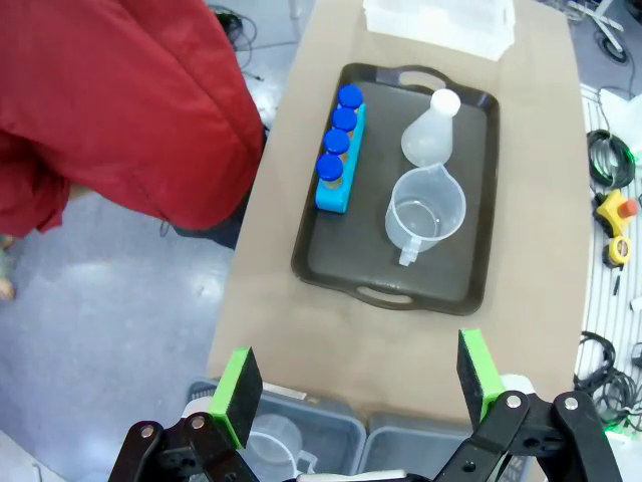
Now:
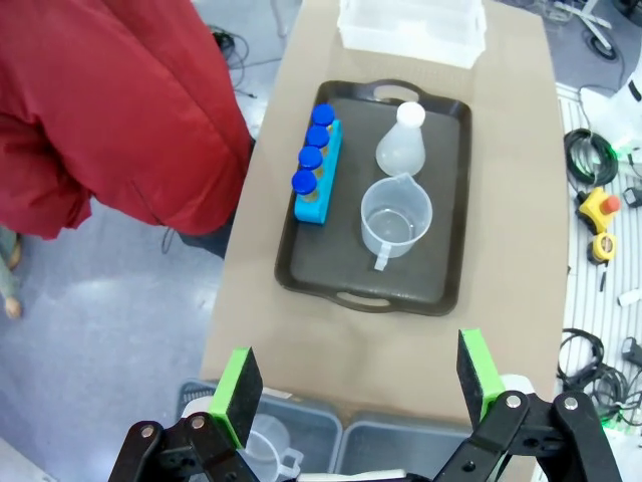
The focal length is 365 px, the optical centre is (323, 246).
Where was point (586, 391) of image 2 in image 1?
[596, 394]
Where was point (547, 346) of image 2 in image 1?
[564, 350]
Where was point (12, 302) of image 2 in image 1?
[5, 283]
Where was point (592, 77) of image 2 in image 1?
[604, 79]
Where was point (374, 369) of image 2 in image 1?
[393, 368]
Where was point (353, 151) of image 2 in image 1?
[377, 138]
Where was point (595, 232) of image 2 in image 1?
[611, 235]
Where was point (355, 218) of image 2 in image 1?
[378, 209]
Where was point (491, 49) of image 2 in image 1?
[518, 43]
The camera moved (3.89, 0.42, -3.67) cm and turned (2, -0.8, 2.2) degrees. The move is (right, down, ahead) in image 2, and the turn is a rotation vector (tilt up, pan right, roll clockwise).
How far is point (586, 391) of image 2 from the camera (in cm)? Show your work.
Match in image 1: (596, 394)
Lens distortion: too large to triangulate
Estimated depth ≈ 59.7 cm
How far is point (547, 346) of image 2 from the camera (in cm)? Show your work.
Match in image 1: (564, 350)
Lens distortion: too large to triangulate
Estimated depth ≈ 52.5 cm
